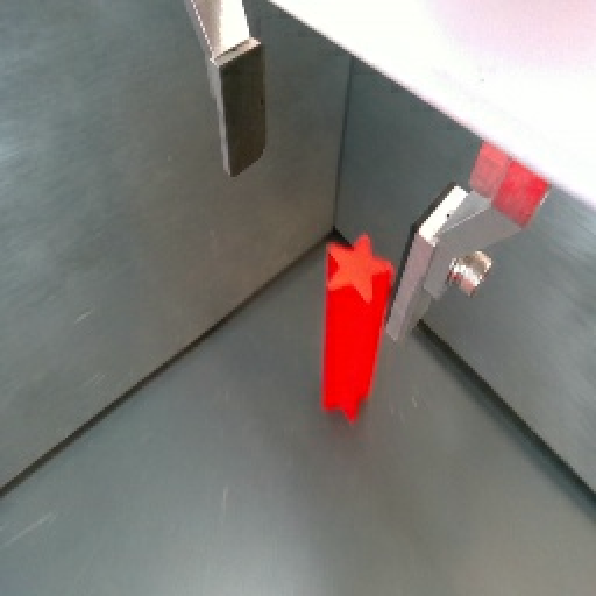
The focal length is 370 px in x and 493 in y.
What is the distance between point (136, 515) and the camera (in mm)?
232

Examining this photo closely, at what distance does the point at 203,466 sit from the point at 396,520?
0.418 feet

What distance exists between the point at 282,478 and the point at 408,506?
81 millimetres

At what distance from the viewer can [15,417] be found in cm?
23.7

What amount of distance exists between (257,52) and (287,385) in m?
0.193

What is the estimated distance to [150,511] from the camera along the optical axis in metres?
0.233

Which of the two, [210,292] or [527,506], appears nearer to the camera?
[527,506]

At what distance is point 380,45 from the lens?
3.20 inches

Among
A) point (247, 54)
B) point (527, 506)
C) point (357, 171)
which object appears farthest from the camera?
point (357, 171)

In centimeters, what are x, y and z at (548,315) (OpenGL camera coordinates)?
(16.8, -0.7, -23.5)

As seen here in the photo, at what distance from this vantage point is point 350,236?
327 mm

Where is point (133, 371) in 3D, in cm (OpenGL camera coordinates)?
(-11.6, -3.9, -26.7)

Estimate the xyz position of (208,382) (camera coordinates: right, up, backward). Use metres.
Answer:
(-0.062, -0.047, -0.276)

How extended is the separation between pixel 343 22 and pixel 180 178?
215mm

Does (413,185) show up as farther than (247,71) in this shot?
Yes

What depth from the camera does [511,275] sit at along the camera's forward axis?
0.818 feet

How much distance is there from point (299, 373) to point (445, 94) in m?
0.217

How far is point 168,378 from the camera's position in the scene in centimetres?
27.9

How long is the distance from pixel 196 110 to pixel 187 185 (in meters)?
0.044

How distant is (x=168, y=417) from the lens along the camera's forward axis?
26.3cm

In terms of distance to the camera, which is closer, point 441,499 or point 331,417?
point 441,499

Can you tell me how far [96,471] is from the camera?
246 mm

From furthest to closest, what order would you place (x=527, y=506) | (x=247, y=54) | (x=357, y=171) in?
(x=357, y=171) → (x=527, y=506) → (x=247, y=54)
